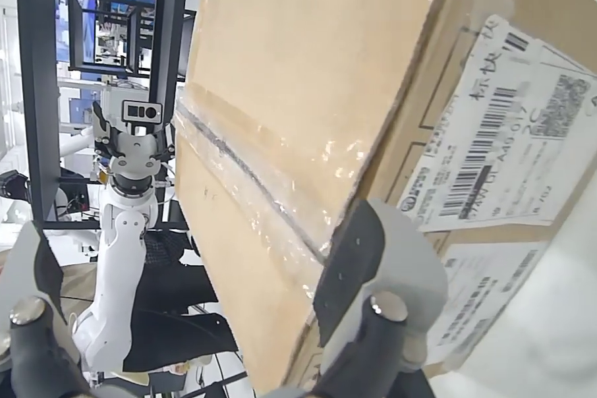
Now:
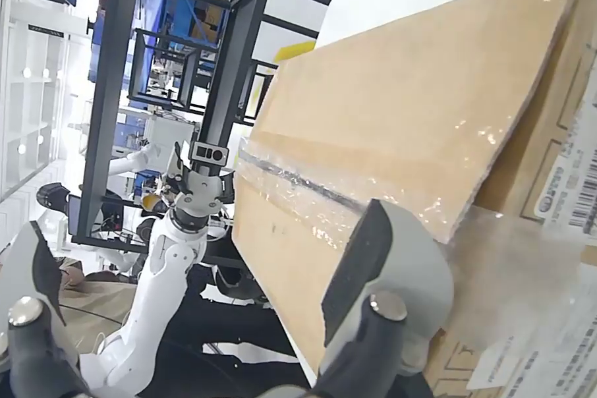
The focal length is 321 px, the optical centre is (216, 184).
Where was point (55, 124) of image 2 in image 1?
[6, 108]
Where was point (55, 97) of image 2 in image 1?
[0, 80]
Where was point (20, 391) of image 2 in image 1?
on the gripper
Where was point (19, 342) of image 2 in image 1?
on the gripper
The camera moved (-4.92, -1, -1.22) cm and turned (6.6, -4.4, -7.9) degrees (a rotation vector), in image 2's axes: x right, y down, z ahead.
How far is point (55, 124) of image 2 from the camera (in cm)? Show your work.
Same point in image 1: (6, 108)
Lens distortion: small
Corrected for the turn = (6, 108) rotated by (-6.6, 4.4, 7.9) degrees = (53, 124)
Parallax in x = 53 − 55 = -2 px, too small to triangulate
Depth by eye ≈ 568.0 cm
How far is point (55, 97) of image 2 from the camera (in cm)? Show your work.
Same point in image 1: (0, 80)
Lens distortion: too large to triangulate
Depth by eye ≈ 551.9 cm
